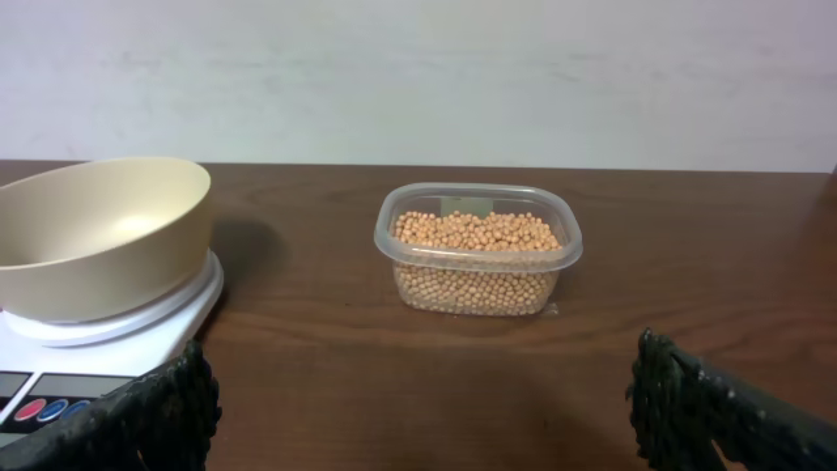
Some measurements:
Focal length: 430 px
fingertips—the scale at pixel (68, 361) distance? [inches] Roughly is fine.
12
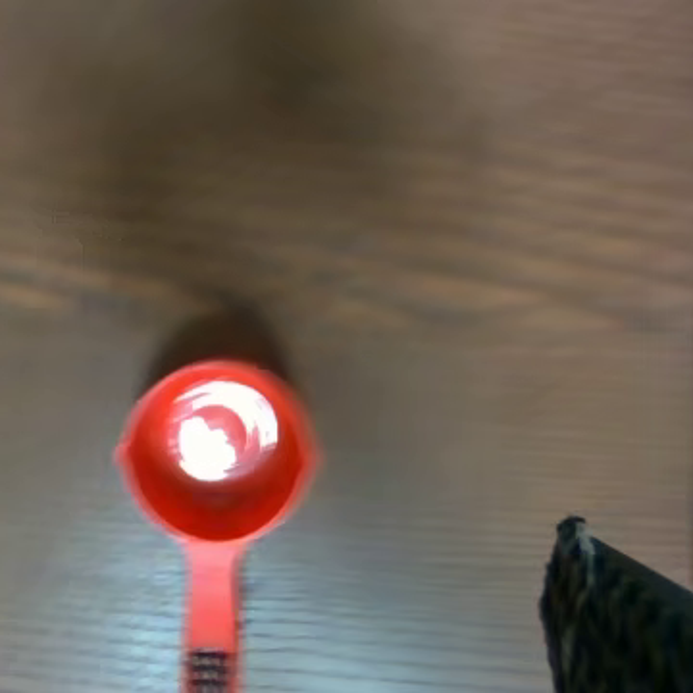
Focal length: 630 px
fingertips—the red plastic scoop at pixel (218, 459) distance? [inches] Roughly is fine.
5
